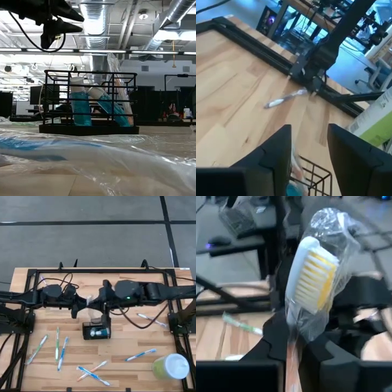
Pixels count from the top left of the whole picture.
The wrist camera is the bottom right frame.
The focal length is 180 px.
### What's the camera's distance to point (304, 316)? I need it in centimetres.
8.8 cm or so.

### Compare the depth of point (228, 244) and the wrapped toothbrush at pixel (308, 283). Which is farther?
The more distant is point (228, 244).

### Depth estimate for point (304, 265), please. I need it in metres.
I'd say 0.083 m.

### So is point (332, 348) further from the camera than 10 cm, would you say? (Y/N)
N

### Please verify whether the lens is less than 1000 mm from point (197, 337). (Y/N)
Y

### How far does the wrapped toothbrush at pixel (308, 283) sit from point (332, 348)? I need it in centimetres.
approx 3.1 cm

